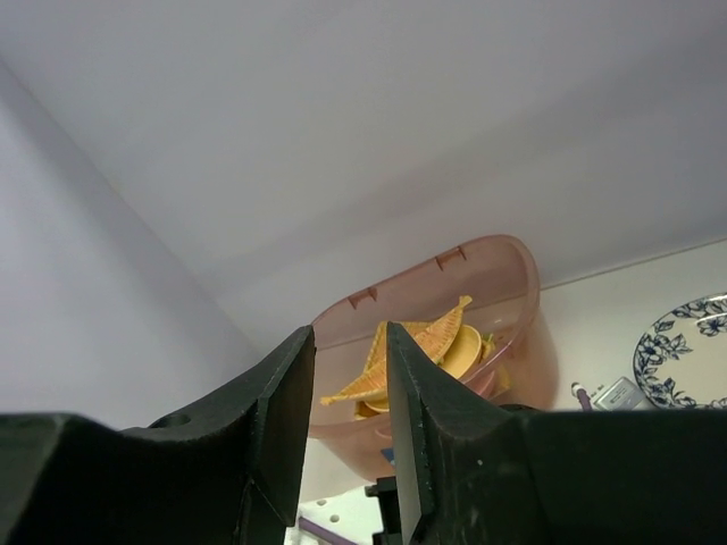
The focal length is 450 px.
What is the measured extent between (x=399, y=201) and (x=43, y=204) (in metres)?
0.70

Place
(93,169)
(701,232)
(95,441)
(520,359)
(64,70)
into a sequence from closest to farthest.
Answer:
(95,441) < (520,359) < (701,232) < (64,70) < (93,169)

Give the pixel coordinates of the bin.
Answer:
(512,273)

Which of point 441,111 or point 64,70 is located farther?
point 64,70

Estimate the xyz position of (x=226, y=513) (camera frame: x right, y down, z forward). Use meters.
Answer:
(-0.019, 0.033, 0.062)

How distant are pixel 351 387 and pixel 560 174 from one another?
457 millimetres

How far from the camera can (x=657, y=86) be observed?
1.932ft

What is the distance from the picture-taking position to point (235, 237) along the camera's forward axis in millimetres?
981

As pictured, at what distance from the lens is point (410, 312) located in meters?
0.80

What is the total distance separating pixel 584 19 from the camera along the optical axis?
0.57 m

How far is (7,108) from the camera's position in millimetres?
871

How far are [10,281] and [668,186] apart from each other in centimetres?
109.6

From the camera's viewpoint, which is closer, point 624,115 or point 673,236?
point 624,115

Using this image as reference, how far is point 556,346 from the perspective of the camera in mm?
660

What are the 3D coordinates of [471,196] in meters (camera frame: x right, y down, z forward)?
(0.179, -0.133, 0.758)

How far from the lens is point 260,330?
1.13 meters

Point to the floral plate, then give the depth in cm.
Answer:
(687, 352), 52.4 cm

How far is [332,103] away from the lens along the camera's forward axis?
0.74 m

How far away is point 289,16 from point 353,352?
22.19 inches
